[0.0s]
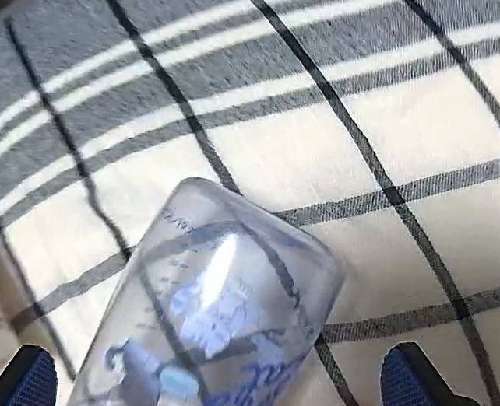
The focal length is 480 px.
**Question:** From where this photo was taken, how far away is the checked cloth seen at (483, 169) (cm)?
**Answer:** 18.7 cm

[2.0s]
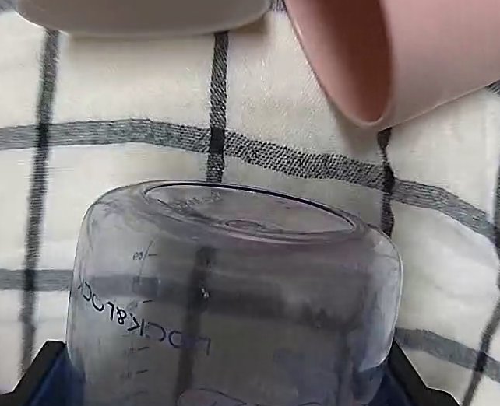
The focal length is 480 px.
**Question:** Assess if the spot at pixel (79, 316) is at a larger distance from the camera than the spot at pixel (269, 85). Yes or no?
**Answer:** No

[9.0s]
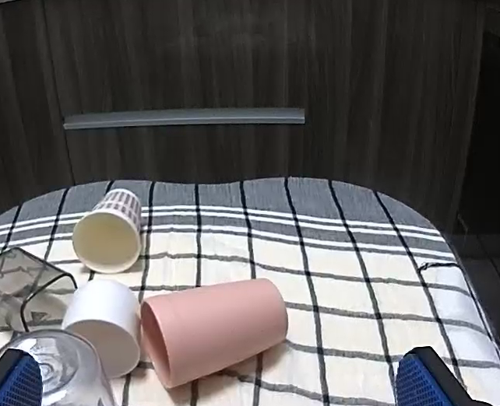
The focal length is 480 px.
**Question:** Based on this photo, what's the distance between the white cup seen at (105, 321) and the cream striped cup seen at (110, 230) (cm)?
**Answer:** 15.8 cm

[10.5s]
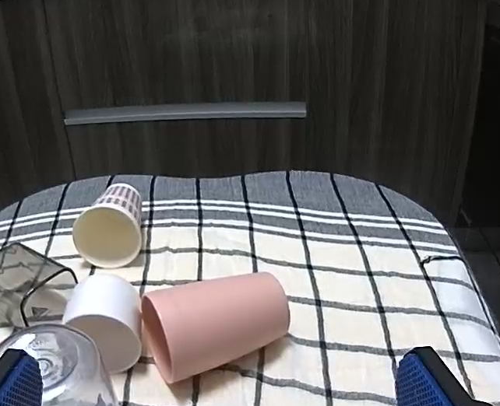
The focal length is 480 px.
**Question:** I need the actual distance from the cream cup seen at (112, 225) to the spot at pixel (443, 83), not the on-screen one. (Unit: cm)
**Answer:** 87.4 cm

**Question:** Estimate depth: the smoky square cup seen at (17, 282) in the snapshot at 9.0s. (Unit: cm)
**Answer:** 40.3 cm

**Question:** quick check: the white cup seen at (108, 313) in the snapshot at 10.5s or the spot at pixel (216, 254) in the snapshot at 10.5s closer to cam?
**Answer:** The white cup seen at (108, 313) in the snapshot at 10.5s

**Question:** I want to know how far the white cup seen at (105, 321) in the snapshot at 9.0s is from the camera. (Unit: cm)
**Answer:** 34.8 cm

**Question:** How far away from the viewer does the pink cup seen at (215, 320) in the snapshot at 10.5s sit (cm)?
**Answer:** 35.2 cm

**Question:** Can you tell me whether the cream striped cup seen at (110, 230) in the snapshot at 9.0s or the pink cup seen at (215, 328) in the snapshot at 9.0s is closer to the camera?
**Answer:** The pink cup

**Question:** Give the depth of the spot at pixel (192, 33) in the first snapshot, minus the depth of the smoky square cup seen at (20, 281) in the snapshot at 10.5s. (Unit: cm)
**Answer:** -17.2 cm

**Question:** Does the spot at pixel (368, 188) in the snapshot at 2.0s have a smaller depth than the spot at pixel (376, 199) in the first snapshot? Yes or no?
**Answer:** Yes

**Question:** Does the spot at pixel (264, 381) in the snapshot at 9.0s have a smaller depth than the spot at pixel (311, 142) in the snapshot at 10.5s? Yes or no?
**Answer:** Yes

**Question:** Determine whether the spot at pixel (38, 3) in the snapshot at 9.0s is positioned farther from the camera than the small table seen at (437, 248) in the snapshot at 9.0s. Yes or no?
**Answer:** Yes

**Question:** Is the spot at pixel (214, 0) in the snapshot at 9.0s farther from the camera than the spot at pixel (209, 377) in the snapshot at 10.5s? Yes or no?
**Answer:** Yes

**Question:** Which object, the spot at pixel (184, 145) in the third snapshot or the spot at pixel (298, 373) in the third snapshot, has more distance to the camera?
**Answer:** The spot at pixel (184, 145) in the third snapshot

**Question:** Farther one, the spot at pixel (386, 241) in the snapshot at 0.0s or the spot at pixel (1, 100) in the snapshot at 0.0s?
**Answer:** The spot at pixel (1, 100) in the snapshot at 0.0s

